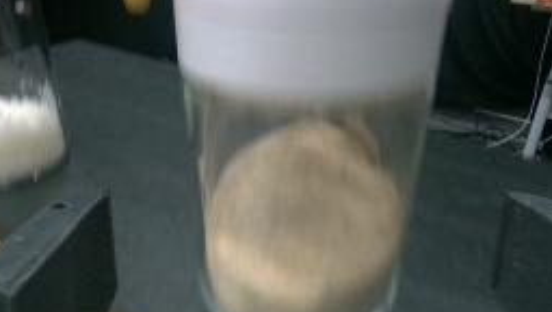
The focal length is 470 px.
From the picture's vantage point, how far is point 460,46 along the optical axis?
192.8 cm

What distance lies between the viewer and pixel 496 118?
77.88 inches

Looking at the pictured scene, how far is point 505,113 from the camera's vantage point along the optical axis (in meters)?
1.95

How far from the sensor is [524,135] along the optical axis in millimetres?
1913

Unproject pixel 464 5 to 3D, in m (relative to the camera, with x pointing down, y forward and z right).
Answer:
(-0.578, 1.868, 0.725)

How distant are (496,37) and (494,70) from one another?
5.01 inches

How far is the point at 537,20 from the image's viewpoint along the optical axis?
1.74 metres

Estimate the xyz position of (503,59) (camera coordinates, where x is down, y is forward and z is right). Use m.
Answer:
(-0.369, 1.861, 0.875)

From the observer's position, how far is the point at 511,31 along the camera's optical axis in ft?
5.92

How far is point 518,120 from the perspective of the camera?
1.92 meters

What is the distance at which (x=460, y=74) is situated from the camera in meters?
2.01

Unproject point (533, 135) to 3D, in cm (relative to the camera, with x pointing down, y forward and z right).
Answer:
(-7.0, 167.8, 90.1)

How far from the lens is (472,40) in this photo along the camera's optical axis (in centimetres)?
189.5
